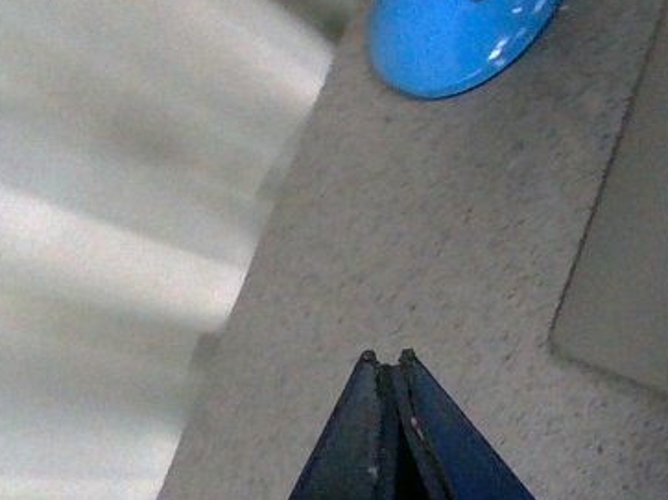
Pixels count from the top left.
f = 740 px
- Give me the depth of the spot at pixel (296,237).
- Around 48.9 cm.
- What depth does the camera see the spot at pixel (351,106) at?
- Around 49.1 cm.
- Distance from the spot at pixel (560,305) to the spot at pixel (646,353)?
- Around 4.7 cm.
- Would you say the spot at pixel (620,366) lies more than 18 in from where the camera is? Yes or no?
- No.
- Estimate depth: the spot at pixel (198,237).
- Around 48.1 cm.
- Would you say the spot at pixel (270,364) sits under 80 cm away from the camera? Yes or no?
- Yes.
